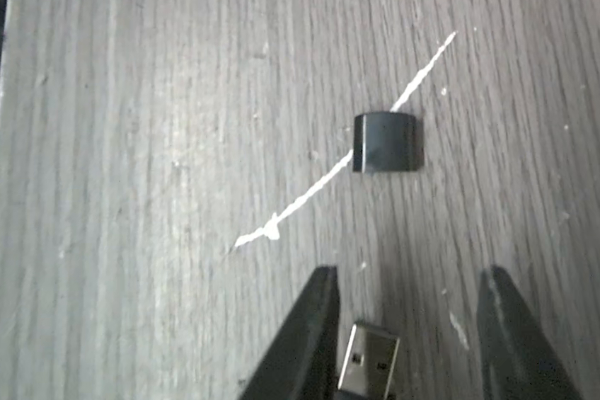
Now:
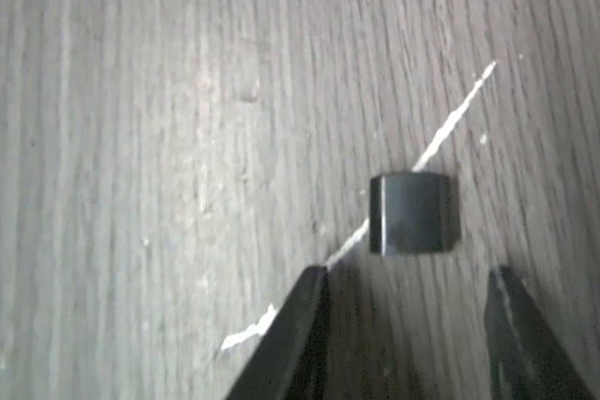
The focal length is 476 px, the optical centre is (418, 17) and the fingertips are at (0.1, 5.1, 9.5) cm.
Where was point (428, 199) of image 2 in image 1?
[399, 132]
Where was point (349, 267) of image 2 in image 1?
[337, 186]
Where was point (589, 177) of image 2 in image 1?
[525, 122]
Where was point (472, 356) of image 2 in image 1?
[430, 256]
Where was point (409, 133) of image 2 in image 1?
[386, 85]
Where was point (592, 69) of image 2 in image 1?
[530, 40]
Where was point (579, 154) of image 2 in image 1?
[517, 105]
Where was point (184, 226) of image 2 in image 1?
[206, 152]
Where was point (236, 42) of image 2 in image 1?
[250, 11]
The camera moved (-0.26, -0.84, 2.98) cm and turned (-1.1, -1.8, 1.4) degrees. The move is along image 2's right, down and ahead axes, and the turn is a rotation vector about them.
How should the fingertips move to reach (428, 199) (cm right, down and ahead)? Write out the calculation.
Same point in image 1: (399, 132)
Lens distortion: small
Without the rotation = (399, 132) rotated by (1.1, 1.8, -1.4) degrees = (417, 123)
Shift in y = 123 - 199 = -76 px
Pixels from centre = 123 - 17 = 106 px
Depth = (focal length · move down - pixels from centre · move ahead) / shift = (476 · (-0.84) - 106 · 2.98) / (-76) = (-399.84 - 315.88) / (-76) = -715.72 / (-76) = 9.4 cm
Right of the camera ≈ 0.2 cm
Down from the camera ≈ 3.4 cm
Offset = (right, down, depth) - fingertips = (0.2, 3.4, 9.4) - (0.1, 5.1, 9.5) = (0.1, -1.7, -0.1) cm
Between the fingers? maybe
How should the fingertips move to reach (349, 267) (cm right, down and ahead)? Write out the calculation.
Same point in image 1: (337, 186)
Lens distortion: small
Without the rotation = (337, 186) rotated by (1.1, 1.8, -1.4) degrees = (357, 177)
Shift in y = 177 - 267 = -90 px
Pixels from centre = 177 - 17 = 160 px
Depth = (focal length · move down - pixels from centre · move ahead) / shift = (476 · (-0.84) - 160 · 2.98) / (-90) = (-399.84 - 476.8) / (-90) = -876.64 / (-90) = 9.7 cm
Right of the camera ≈ -1.4 cm
Down from the camera ≈ 4.8 cm
Offset = (right, down, depth) - fingertips = (-1.4, 4.8, 9.7) - (0.1, 5.1, 9.5) = (-1.5, -0.3, 0.2) cm
Between the fingers? yes
